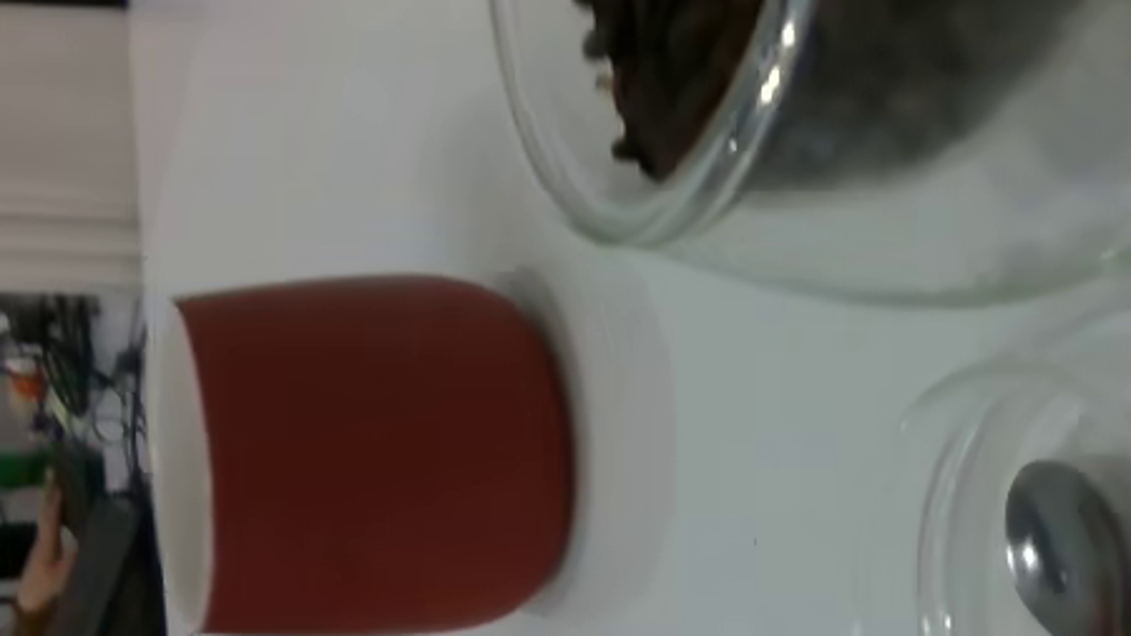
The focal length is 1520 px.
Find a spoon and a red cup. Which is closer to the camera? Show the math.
Spoon: at (1079, 564), depth ~ 21.1 cm
Red cup: at (380, 458), depth ~ 35.2 cm
Comparison: 21.1 < 35.2
Closer: spoon
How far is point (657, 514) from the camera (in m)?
0.349
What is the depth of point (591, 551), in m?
0.383
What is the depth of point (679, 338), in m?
0.331
